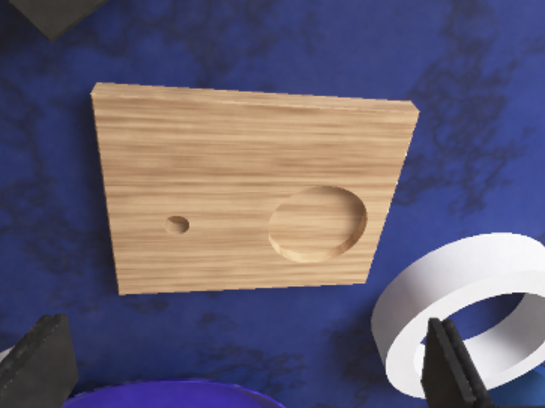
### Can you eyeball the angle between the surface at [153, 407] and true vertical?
90°

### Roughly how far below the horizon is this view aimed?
50°

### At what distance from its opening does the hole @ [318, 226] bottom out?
0.005 meters

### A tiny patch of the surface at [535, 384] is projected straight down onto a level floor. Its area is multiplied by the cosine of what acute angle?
90°

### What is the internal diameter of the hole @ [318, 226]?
0.041 meters

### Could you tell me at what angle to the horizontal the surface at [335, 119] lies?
0°

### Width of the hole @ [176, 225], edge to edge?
0.009 meters

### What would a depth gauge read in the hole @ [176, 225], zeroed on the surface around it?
0.006 meters

